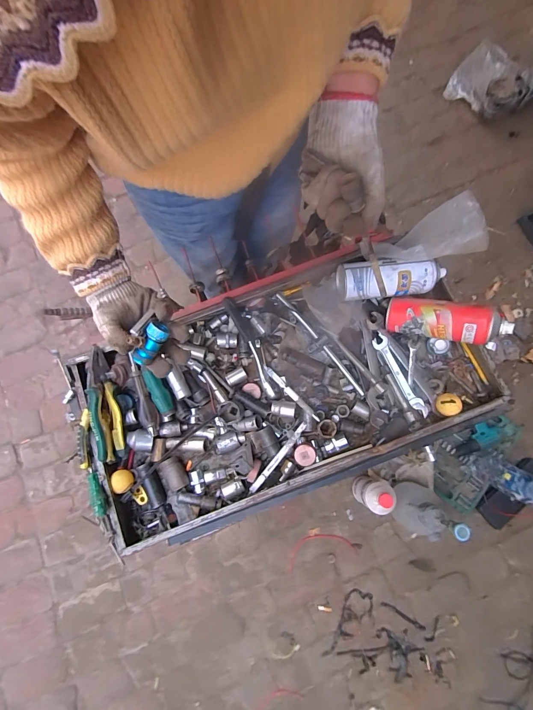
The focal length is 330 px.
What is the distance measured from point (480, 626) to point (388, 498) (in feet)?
2.05

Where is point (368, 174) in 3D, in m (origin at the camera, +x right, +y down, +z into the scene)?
(0.111, -0.197, 0.362)

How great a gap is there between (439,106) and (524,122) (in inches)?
14.06

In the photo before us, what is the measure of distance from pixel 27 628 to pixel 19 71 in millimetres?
1507

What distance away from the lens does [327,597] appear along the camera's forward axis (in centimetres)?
112.8

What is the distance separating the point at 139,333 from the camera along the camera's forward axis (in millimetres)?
427

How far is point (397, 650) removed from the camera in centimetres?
109.8

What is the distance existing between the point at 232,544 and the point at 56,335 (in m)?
1.05

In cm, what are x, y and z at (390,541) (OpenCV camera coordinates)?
(44.2, 66.3, 118.0)

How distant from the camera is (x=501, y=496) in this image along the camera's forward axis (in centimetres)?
116.0

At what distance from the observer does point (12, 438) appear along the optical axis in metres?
1.21

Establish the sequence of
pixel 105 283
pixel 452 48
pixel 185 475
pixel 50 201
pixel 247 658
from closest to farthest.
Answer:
1. pixel 50 201
2. pixel 105 283
3. pixel 185 475
4. pixel 247 658
5. pixel 452 48

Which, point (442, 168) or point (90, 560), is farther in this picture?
point (442, 168)

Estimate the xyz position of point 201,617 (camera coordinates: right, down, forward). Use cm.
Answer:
(-21.6, 87.7, 110.5)

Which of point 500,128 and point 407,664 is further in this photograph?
point 500,128

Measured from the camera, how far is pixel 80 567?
3.703ft

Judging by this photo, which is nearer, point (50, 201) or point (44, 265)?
point (50, 201)

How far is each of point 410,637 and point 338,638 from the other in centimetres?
24.7

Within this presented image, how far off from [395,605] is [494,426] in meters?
0.72

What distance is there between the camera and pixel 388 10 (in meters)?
0.31

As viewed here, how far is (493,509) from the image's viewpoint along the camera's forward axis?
45.74 inches

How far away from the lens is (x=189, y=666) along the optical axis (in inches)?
41.88

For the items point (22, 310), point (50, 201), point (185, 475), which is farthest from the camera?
point (22, 310)
